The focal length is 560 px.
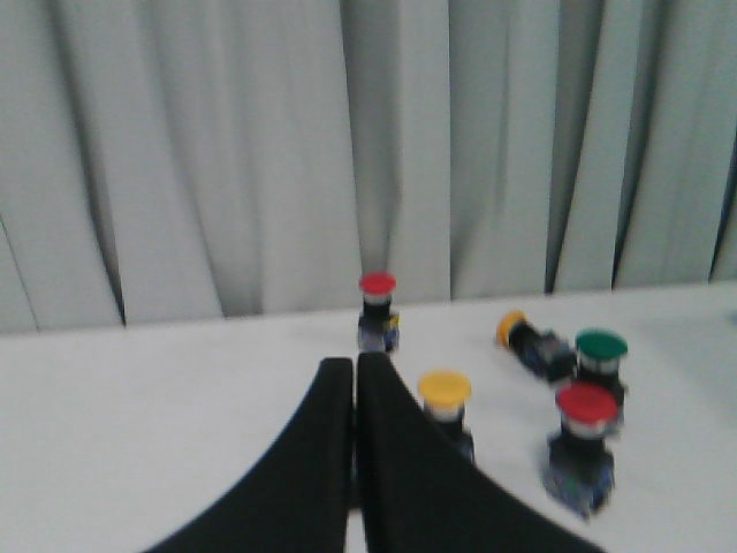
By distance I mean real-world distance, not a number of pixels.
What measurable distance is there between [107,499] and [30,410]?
0.531ft

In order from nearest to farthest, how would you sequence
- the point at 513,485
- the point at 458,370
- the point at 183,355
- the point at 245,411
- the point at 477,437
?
1. the point at 513,485
2. the point at 477,437
3. the point at 245,411
4. the point at 458,370
5. the point at 183,355

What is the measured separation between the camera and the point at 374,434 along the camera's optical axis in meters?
0.085

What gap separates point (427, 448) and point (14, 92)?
61.9 cm

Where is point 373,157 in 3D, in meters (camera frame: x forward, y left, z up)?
(0.633, -0.005, 0.105)

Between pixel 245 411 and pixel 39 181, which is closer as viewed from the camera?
pixel 245 411

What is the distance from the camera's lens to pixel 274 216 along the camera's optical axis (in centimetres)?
63.6

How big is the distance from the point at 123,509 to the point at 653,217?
2.035 ft

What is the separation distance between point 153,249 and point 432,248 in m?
0.317

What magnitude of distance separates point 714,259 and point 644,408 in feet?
1.103

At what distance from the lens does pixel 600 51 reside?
58.4 cm

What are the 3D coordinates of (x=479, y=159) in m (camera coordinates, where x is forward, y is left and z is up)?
(0.639, -0.125, 0.103)

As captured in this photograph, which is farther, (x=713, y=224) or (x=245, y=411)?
(x=713, y=224)

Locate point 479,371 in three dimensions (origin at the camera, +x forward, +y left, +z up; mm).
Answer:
(545, -107, -116)

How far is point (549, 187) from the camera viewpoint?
0.657 metres

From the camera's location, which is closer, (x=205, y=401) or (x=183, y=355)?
(x=205, y=401)

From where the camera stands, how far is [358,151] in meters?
0.629

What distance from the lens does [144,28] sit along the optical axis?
54.7 cm

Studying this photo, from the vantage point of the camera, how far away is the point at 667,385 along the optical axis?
20.27 inches

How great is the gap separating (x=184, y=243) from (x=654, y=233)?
552mm

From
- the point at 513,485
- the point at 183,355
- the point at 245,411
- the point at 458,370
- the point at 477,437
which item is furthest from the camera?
the point at 183,355

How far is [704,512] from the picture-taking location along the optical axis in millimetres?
377

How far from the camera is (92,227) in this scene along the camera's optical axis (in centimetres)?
62.5
